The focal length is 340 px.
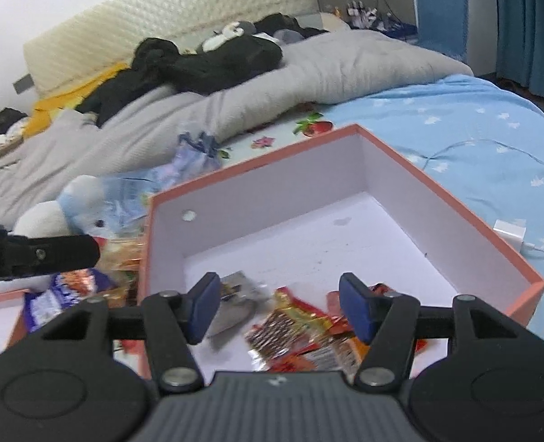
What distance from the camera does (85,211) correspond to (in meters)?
0.568

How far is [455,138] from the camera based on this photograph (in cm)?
55.6

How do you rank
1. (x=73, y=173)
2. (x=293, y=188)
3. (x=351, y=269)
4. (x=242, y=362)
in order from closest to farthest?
(x=242, y=362) < (x=351, y=269) < (x=293, y=188) < (x=73, y=173)

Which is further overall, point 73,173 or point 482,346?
point 73,173

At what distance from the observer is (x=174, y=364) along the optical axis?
6.3cm

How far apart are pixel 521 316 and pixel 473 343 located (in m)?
0.191

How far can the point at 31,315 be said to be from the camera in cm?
44.0

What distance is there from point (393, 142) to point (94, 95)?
1.104 metres

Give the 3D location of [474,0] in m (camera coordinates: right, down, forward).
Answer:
(1.243, -1.333, 1.450)

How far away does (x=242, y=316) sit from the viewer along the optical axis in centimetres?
37.7

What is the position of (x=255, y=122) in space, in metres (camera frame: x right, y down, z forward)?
(-0.038, -0.226, 0.751)

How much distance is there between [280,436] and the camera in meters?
0.044

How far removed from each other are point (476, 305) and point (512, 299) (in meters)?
0.209

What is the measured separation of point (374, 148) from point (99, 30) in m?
1.868

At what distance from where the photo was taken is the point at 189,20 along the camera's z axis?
5.355ft

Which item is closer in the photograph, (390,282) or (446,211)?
(446,211)

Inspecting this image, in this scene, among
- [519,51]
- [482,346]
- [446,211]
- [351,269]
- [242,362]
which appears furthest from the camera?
[519,51]

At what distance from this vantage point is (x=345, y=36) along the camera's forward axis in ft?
3.308

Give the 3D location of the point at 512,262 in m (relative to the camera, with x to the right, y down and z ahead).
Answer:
(0.191, 0.037, 0.218)

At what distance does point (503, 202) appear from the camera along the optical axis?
0.406 meters

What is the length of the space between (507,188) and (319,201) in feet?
0.990

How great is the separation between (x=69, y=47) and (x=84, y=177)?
154.7cm

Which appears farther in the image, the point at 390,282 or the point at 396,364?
the point at 390,282
